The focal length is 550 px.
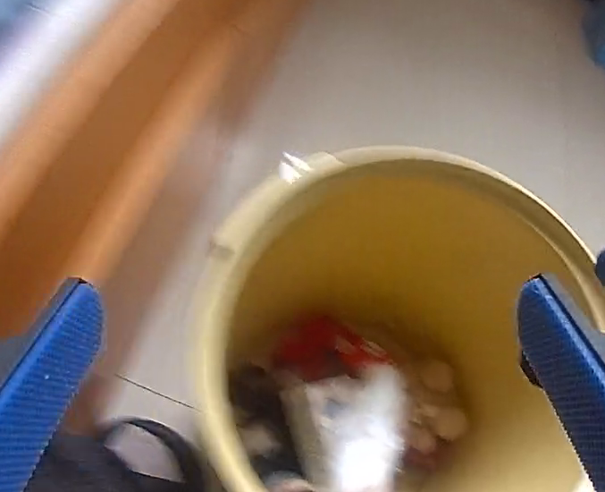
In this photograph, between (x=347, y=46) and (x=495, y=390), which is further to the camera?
(x=347, y=46)

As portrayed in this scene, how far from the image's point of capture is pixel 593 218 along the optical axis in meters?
0.750

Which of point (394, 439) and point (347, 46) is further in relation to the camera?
point (347, 46)

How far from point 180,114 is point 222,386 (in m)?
0.207

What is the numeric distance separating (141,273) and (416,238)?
0.228 metres

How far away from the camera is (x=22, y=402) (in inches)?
3.16

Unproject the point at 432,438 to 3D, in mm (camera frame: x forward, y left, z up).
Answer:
(491, -120, -187)

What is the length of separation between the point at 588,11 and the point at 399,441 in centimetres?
102.2

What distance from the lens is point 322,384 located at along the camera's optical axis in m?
0.480

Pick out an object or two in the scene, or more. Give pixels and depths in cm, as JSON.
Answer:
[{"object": "yellow bin", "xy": [487, 180], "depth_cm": 37.4}]

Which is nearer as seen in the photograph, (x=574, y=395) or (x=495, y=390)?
(x=574, y=395)

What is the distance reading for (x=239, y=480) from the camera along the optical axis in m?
0.260

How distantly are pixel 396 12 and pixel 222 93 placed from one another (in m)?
0.521

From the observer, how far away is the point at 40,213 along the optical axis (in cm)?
26.2

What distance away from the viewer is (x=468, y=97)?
0.811 meters

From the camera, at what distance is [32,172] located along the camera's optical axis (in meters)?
0.239

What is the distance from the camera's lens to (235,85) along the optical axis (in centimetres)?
52.0

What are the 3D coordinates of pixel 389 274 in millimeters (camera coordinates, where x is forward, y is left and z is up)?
(501, -79, -27)
